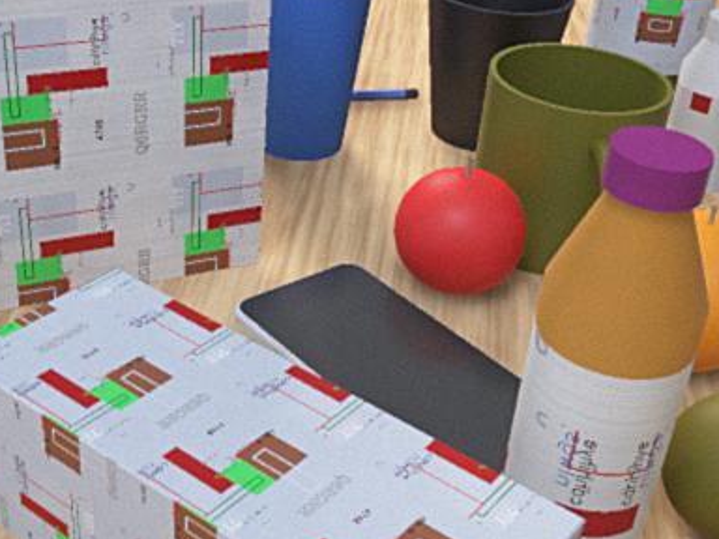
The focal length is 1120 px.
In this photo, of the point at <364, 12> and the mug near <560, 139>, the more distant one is the point at <364, 12>.
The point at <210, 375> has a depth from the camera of 0.367 m.
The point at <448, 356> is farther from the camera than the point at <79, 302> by 0.094 m.
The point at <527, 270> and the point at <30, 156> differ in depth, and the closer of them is the point at <30, 156>.
